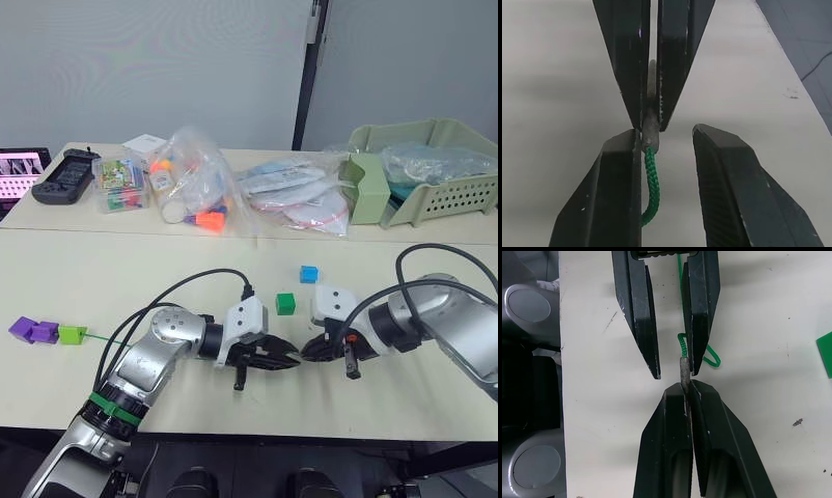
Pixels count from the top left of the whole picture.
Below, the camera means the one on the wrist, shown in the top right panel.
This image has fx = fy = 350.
Q: I need to know: is pixel (x=542, y=81) over 10 cm from the camera? (yes/no)
A: yes
Q: How far away from the viewer does pixel (x=503, y=233) sit? Reply in plain English.
A: 12.6 cm or so.
Q: Depth ordering question: pixel (x=631, y=84) in front of pixel (x=743, y=172) relative to the camera? (yes/no)
A: no
Q: what is the distance from camera to pixel (x=649, y=153) minus the distance to pixel (x=624, y=181)
Reply in plain English.
A: About 3.1 cm.
